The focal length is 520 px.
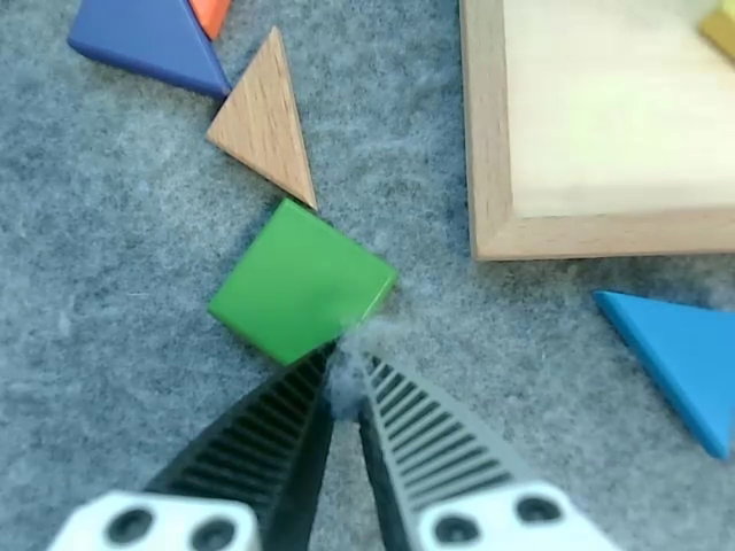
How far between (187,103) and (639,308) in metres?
0.130

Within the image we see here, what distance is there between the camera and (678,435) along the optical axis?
0.130m

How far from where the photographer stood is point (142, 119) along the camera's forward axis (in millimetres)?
146

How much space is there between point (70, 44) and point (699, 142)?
0.551ft

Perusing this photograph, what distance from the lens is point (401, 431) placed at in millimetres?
91

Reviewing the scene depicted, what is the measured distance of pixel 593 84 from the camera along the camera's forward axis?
137 mm

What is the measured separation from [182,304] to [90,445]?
44 millimetres

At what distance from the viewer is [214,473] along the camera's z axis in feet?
0.276

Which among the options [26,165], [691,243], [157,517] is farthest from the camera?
[26,165]

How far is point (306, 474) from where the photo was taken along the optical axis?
9.5cm

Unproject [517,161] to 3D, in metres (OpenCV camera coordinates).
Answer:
(0.039, -0.030, 0.136)

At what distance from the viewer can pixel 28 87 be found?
149 millimetres

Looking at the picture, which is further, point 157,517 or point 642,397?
point 642,397

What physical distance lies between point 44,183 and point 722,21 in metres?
0.185

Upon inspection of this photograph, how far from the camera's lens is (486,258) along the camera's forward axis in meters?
0.128

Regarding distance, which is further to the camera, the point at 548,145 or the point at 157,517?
the point at 548,145

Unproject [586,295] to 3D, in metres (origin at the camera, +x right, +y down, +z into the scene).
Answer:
(0.056, 0.005, 0.134)
